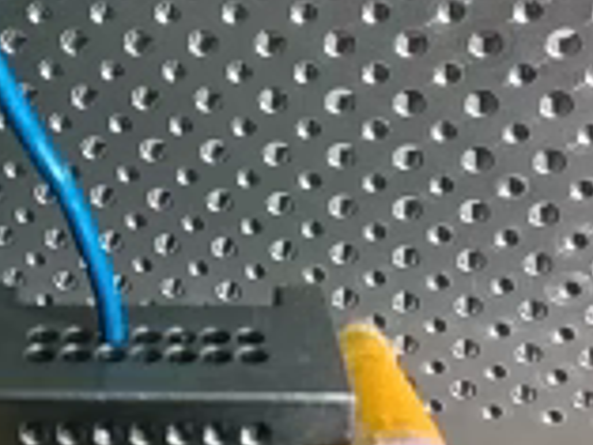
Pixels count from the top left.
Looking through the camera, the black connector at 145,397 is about 110 mm away.
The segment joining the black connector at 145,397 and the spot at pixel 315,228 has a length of 269 mm.
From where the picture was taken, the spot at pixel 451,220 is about 364 mm away.
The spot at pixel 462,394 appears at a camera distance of 415 mm.
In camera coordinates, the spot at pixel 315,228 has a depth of 378 mm.
